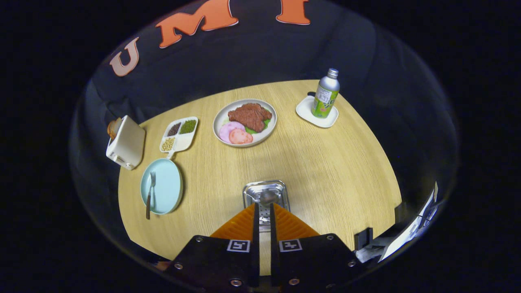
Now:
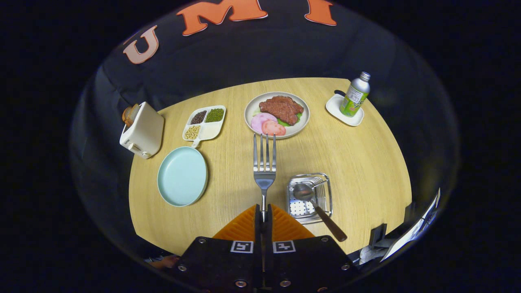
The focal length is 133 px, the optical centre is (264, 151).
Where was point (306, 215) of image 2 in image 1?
hidden
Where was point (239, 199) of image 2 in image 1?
[210, 207]
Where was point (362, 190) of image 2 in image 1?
[337, 194]
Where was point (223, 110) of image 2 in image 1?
[195, 121]
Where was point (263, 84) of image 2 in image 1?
[236, 92]
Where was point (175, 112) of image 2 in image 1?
[155, 124]
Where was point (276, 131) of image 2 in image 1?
[243, 139]
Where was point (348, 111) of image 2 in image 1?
[319, 112]
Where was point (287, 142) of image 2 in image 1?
[254, 149]
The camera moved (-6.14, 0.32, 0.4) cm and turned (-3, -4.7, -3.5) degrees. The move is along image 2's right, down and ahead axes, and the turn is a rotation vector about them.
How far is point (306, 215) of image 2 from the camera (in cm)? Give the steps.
Same point in image 1: hidden, so can't triangulate
Depth by eye: about 26.7 cm
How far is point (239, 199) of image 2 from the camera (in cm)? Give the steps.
Same point in image 1: (210, 207)
Lens distortion: too large to triangulate
Depth by eye: about 31.3 cm
